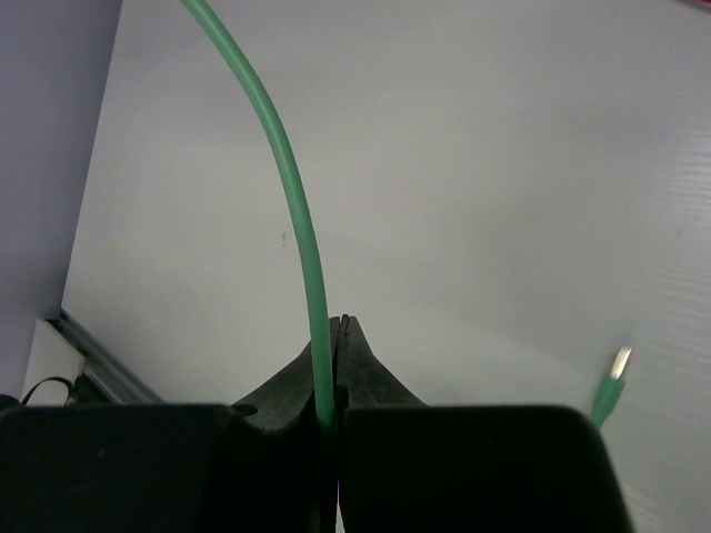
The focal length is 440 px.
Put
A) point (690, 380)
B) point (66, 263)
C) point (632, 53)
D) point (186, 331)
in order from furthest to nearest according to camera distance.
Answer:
1. point (66, 263)
2. point (186, 331)
3. point (632, 53)
4. point (690, 380)

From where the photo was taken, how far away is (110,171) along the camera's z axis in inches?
22.32

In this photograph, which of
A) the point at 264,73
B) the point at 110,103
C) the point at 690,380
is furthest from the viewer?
the point at 110,103

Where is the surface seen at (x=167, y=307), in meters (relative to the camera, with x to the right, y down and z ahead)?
(-0.193, 0.038, 0.444)

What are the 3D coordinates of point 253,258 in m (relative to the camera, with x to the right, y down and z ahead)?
(-0.086, -0.010, 0.362)

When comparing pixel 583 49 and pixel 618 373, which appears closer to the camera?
pixel 618 373

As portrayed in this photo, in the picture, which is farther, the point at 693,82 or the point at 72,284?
the point at 72,284

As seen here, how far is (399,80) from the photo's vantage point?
285 mm

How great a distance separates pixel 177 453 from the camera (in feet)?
0.103

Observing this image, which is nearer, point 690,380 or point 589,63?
point 690,380

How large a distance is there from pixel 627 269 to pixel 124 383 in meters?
0.491

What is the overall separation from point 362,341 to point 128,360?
1.503 feet

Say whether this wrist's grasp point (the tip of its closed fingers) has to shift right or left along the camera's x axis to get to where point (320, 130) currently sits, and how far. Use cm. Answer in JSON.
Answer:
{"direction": "left", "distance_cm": 2.3}

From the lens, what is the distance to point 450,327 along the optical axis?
9.74 inches

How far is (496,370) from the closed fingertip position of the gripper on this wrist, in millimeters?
116

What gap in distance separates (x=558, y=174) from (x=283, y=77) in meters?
0.242

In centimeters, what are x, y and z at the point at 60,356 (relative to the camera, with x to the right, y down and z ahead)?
(-40.8, 12.0, 59.5)

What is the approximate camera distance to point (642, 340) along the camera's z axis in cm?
19.0

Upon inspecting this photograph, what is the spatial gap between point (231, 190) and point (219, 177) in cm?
2.6

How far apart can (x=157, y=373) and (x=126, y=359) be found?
0.239 feet

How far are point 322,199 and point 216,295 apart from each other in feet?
0.473

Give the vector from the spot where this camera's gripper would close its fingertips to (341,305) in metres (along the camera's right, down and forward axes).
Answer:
(-0.006, 0.005, 0.149)

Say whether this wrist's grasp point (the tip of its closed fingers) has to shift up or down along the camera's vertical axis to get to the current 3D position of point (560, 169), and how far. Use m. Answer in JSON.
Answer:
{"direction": "up", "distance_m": 0.069}

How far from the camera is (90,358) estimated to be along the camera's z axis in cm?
54.7

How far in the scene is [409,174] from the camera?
27.4cm

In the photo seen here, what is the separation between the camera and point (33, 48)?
0.582 m

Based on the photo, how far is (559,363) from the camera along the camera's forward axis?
8.26 inches
